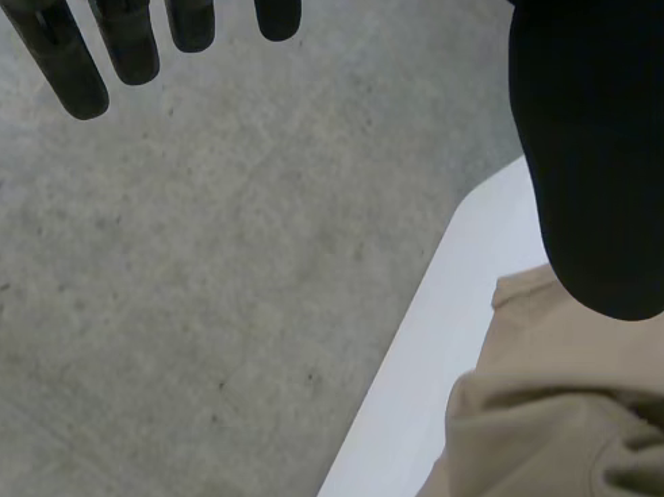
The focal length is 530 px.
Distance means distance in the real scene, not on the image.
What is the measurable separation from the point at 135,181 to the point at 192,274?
14.3 centimetres

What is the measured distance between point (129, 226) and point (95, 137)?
13.1 cm

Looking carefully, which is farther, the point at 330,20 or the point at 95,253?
the point at 330,20

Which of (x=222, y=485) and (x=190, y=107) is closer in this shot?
(x=222, y=485)

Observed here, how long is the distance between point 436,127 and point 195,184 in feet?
1.600

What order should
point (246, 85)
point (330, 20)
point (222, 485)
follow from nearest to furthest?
point (222, 485) < point (246, 85) < point (330, 20)

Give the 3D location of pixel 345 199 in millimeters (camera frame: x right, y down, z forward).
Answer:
(19, -77, 824)

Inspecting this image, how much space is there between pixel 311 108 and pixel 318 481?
554 millimetres

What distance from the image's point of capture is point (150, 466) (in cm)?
55.8

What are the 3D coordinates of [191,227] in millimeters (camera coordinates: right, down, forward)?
(-184, -28, 681)

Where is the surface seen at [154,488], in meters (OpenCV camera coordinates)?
(-0.188, 0.254, 0.552)

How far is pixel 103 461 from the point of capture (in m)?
0.538

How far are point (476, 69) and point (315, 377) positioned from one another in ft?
2.487

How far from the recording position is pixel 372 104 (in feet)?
3.051

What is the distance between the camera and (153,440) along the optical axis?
569mm

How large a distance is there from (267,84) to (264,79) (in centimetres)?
1.1

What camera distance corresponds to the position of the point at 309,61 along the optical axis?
2.941 feet

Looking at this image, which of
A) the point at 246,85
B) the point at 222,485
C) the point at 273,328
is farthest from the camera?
the point at 246,85

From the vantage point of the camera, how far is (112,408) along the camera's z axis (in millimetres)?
560

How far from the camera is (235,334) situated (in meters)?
0.658

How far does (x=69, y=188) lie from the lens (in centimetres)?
62.3

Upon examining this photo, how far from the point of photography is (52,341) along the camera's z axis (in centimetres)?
55.4

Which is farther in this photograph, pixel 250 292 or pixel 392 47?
pixel 392 47
